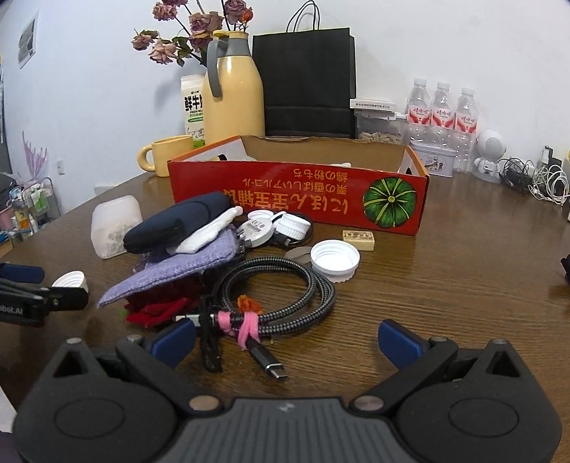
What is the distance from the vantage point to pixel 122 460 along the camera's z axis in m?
0.030

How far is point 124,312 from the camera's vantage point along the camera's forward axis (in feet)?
0.635

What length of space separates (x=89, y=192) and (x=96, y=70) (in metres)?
0.642

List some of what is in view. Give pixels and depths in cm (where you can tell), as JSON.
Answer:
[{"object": "red carton", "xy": [299, 197], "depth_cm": 31.7}, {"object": "round white charger", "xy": [255, 231], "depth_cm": 27.5}, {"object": "coiled braided cable", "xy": [287, 296]}, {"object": "pink band", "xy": [246, 324]}, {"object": "small tan block", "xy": [358, 240]}]

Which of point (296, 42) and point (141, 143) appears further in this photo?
point (141, 143)

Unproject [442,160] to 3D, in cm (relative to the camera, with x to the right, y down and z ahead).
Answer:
(34.5, -16.2, 53.9)

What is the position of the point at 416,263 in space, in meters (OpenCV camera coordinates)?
(0.126, 0.029, 0.247)

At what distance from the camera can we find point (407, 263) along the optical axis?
0.811 feet

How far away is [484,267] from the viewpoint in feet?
0.774

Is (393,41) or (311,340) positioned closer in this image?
(311,340)

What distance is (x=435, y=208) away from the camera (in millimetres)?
377

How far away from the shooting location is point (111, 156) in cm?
105.7

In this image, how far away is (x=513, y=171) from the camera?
1.722 feet

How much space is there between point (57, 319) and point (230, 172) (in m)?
0.248

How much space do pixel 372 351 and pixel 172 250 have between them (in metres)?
0.180

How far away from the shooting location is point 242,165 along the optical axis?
318 mm

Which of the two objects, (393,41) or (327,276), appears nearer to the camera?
(327,276)

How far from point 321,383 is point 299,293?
8.2 cm
